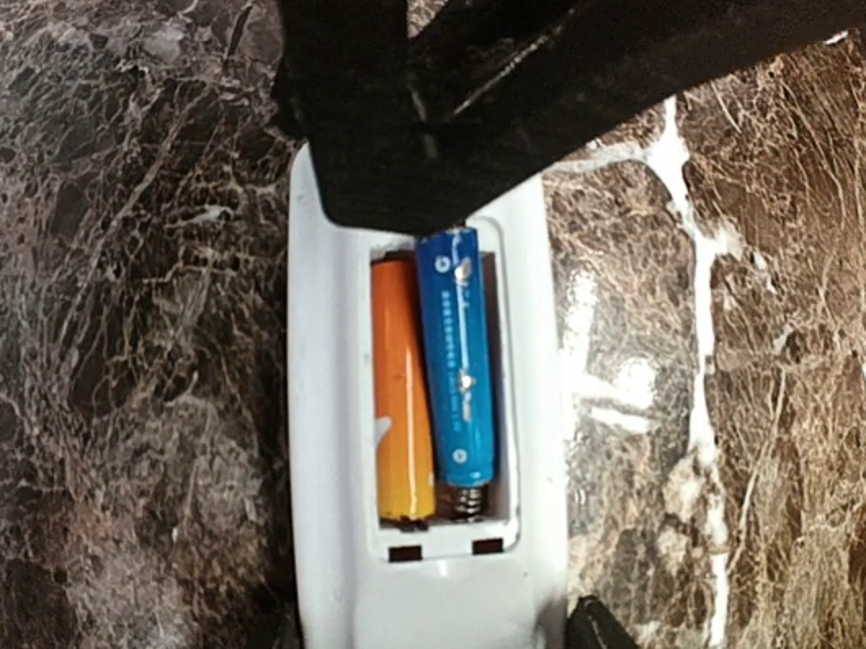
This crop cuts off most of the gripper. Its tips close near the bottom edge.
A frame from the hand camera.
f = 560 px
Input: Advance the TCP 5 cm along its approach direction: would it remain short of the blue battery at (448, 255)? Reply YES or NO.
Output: NO
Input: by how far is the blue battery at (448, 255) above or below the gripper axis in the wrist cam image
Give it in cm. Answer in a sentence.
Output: I'd say 6.2 cm up.
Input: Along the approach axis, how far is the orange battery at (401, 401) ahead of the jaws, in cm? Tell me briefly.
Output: 1.4 cm from the fingertips.
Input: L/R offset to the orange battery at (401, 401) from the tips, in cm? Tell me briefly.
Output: 0.6 cm to the left, roughly.
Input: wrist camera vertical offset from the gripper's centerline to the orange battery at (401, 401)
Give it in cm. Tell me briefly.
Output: Approximately 4.1 cm up.
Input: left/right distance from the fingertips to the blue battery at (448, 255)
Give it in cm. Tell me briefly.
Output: Close to 0.1 cm to the right.
